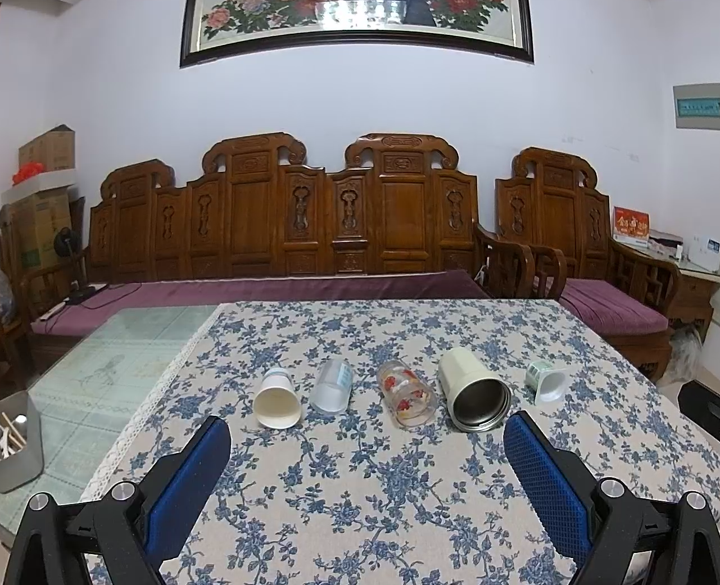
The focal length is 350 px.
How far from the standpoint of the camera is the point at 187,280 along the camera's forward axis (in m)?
1.540

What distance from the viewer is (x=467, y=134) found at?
1.500 m

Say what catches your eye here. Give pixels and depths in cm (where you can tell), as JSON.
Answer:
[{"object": "table", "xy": [369, 529], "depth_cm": 30.9}, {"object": "white paper cup", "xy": [277, 400], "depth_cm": 46.2}, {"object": "cream metal tumbler", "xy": [473, 389]}, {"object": "carved wooden bench", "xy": [285, 231], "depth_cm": 156.5}, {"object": "grey utensil box", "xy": [12, 447]}, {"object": "small white cup", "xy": [546, 382], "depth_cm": 49.6}]

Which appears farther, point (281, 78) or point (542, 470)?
point (281, 78)

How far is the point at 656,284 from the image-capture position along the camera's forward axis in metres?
1.143

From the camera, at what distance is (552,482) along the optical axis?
72 mm

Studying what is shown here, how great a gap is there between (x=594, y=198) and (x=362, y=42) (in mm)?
1433

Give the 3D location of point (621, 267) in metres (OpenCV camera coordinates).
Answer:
(1.353, -0.162, 1.416)

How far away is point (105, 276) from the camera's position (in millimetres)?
1584

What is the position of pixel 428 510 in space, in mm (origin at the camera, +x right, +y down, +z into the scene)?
(78, 246, 331)

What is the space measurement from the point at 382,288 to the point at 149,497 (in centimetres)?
131.2

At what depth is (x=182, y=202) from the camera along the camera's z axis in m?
1.551

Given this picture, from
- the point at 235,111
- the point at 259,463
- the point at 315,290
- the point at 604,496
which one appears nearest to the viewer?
the point at 604,496

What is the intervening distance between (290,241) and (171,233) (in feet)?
2.125

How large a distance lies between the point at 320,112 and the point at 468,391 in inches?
57.50

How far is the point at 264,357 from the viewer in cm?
66.6

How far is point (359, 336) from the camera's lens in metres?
0.749

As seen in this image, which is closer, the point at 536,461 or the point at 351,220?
the point at 536,461
